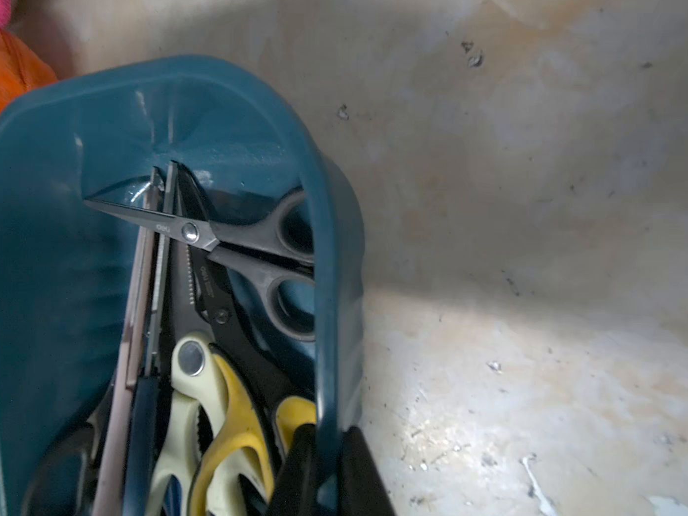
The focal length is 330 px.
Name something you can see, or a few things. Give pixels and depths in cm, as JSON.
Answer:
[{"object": "storage box", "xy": [45, 273], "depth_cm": 13.8}]

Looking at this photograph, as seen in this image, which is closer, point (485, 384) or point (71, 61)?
point (485, 384)

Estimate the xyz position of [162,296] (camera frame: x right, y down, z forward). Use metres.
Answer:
(-0.084, 0.016, 0.144)

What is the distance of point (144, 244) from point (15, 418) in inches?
3.44

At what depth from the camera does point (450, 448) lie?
0.15 m

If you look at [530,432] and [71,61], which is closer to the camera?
[530,432]

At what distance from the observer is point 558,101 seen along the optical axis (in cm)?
12.8

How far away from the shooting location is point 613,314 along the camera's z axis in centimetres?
13.1

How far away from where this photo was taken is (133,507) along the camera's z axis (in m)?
0.12

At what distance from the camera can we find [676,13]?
11.8 centimetres

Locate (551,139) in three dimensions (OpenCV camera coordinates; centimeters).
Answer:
(7.4, -4.0, 12.9)

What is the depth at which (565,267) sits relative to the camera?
0.13 m

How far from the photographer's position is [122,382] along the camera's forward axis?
5.29 inches

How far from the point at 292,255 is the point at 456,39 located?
0.323 feet

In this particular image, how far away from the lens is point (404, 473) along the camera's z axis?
155mm

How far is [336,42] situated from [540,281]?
122 millimetres

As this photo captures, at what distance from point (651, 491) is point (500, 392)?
5.7cm

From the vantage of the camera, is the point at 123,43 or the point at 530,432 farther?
the point at 123,43
